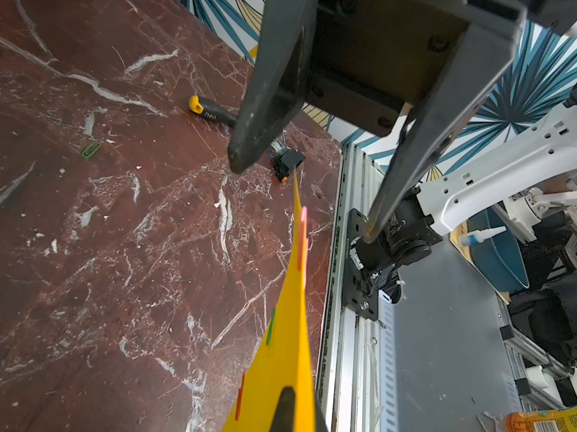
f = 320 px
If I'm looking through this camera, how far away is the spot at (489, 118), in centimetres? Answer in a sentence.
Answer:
The spot at (489, 118) appears at a camera distance of 66.6 centimetres.
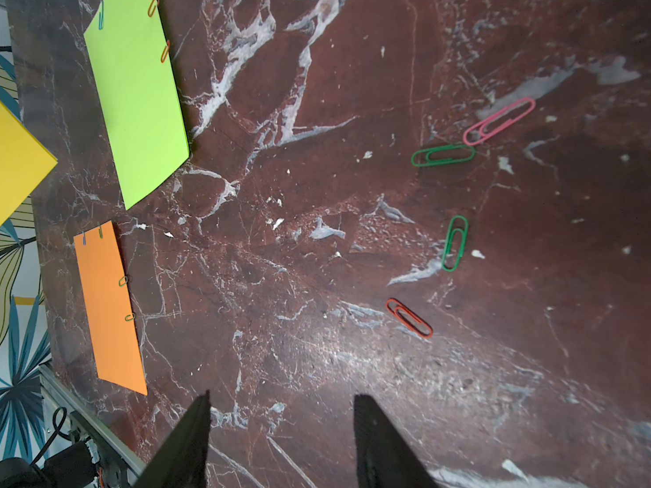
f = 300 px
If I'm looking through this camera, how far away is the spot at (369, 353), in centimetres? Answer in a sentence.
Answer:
The spot at (369, 353) appears at a camera distance of 19.4 centimetres.
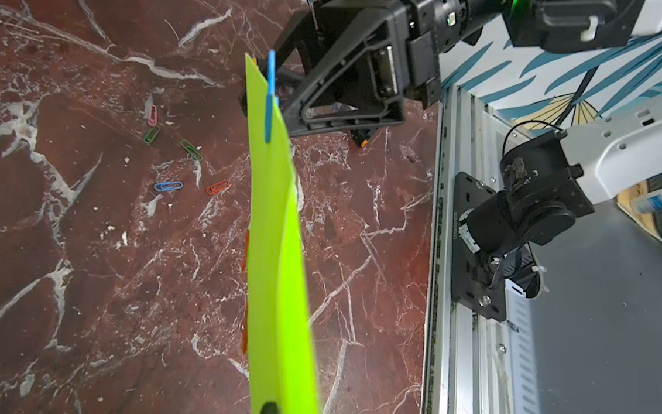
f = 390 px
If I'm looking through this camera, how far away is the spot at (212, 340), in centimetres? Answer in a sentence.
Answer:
The spot at (212, 340) appears at a camera distance of 32.0 centimetres.
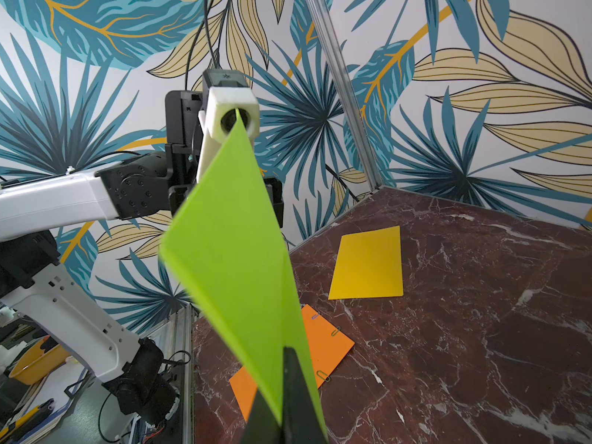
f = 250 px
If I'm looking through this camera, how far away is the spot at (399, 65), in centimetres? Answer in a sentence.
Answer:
The spot at (399, 65) appears at a camera distance of 59.3 centimetres.
